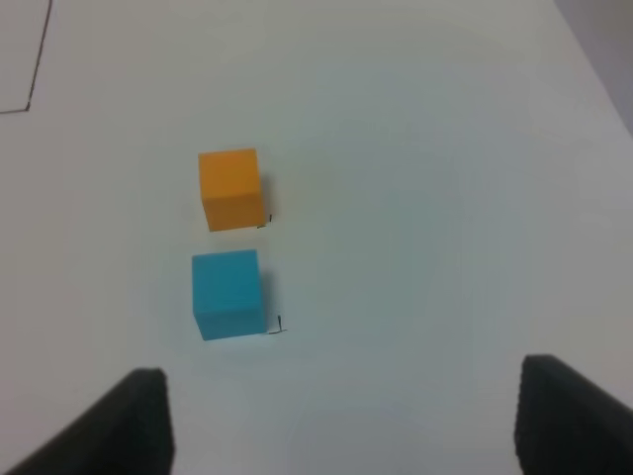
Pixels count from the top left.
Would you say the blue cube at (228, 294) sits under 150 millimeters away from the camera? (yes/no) no
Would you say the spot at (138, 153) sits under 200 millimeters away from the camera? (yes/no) no
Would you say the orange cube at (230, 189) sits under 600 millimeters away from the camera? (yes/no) yes
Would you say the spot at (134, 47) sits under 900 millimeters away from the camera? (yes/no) yes
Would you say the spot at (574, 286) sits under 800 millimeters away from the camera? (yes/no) yes
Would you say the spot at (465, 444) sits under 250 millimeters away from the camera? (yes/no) no
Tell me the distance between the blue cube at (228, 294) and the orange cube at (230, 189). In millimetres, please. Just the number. 79
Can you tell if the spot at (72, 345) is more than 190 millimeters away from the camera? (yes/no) yes
